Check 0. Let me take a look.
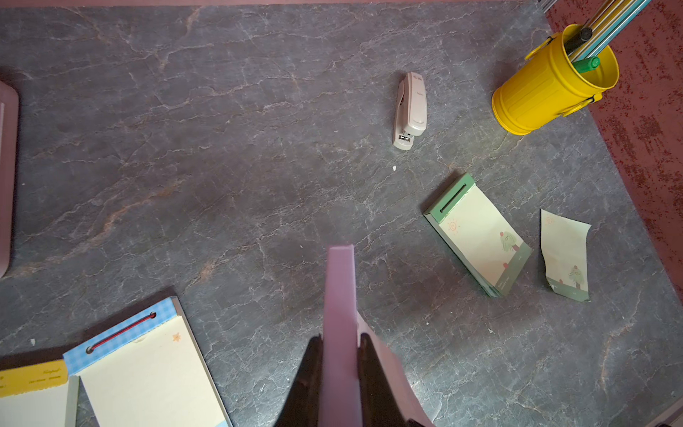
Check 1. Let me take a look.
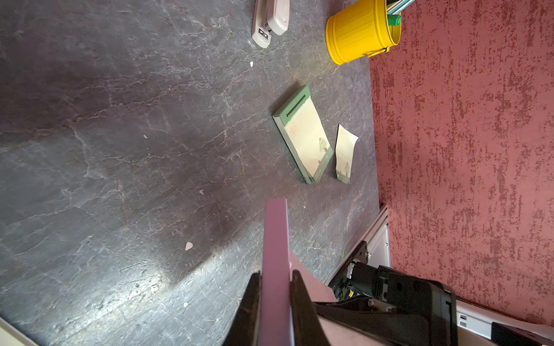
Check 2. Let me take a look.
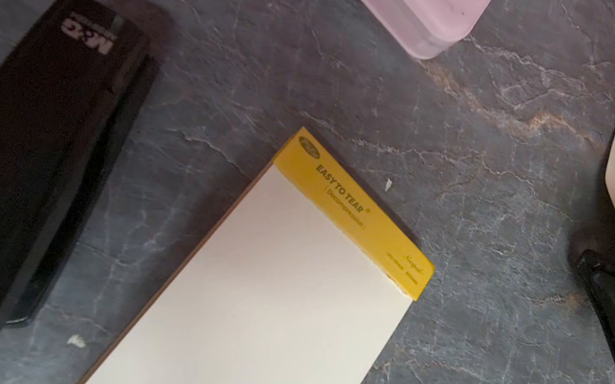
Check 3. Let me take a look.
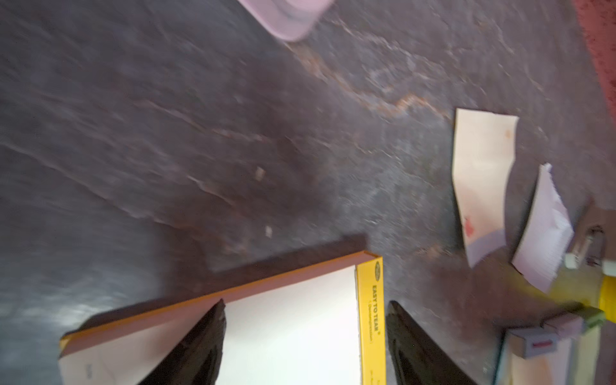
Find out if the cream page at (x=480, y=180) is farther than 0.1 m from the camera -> Yep.
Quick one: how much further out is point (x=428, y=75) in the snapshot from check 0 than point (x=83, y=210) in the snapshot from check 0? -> Point (x=428, y=75) in the snapshot from check 0 is 0.147 m farther back.
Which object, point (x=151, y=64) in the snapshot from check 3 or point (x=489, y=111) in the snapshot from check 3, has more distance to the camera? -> Point (x=489, y=111) in the snapshot from check 3, it's more distant.
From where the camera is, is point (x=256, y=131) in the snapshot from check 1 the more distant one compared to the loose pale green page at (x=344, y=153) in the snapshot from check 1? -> Nope.
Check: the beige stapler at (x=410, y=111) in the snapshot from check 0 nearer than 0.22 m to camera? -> Nope.
